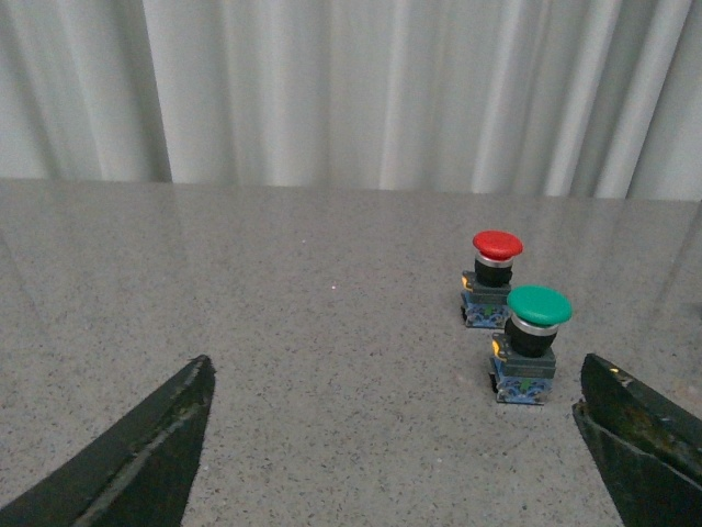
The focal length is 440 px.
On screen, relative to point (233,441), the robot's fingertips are higher.
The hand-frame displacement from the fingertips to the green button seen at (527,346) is 10.2 cm right, 10.8 cm down and 13.5 cm forward.
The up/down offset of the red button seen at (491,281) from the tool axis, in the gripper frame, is 11.3 cm down.
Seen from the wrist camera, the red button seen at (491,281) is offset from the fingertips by 10.4 cm right.
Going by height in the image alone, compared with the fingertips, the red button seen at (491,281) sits higher.
